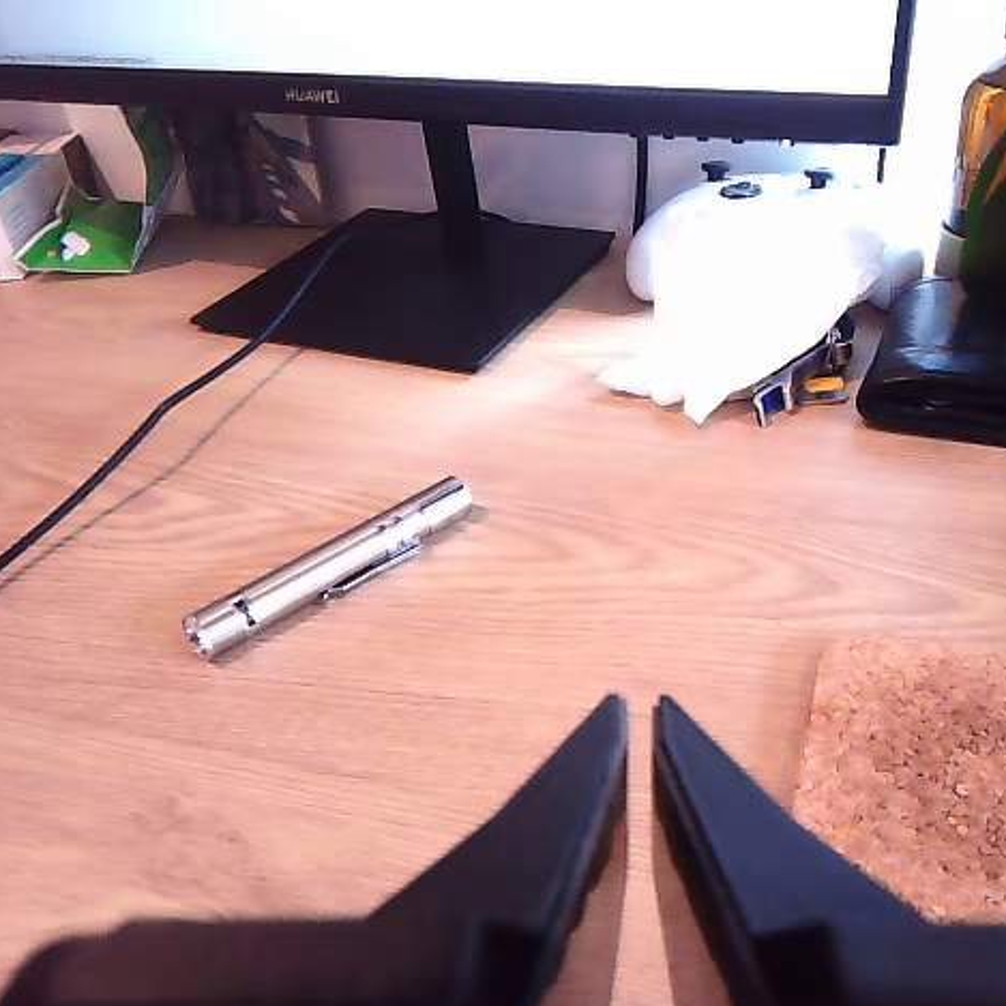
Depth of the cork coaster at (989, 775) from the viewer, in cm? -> Maybe 26.4 cm.
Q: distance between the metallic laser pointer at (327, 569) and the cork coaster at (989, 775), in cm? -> I'd say 22.4 cm.
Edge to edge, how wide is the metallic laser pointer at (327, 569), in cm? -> About 1.9 cm, judging by the image.
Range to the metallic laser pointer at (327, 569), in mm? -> It's 345 mm away.
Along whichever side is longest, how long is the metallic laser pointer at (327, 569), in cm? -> Somewhere around 11.2 cm.
